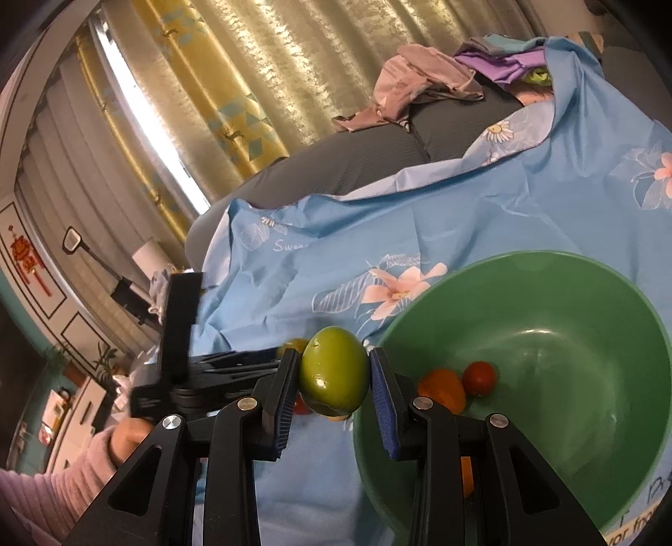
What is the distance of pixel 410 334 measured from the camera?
184mm

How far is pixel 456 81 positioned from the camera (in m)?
0.354

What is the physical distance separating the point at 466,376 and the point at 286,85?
1.070 metres

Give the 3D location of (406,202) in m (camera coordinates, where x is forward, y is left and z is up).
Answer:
(0.500, -0.148, 0.177)

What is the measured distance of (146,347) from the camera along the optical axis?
1.799m

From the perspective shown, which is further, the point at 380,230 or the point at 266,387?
the point at 380,230

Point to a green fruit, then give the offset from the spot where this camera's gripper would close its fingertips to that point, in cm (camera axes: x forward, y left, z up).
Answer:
(334, 377), offset (-3.0, 0.1, 0.1)

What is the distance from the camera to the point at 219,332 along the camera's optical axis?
16.21 inches

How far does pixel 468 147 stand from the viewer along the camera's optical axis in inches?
16.58

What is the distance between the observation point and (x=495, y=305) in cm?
18.3

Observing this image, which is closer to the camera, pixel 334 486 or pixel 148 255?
pixel 334 486

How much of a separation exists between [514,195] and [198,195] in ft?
3.896

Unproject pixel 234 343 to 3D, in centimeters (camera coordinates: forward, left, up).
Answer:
(40.6, 16.9, -9.3)

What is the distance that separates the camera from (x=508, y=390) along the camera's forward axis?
0.516ft

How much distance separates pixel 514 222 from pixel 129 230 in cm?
168.1

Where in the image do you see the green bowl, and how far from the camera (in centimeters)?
(546, 303), 15.6 centimeters

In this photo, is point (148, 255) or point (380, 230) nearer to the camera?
point (380, 230)

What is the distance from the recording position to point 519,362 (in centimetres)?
16.5

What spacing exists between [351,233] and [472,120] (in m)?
0.371
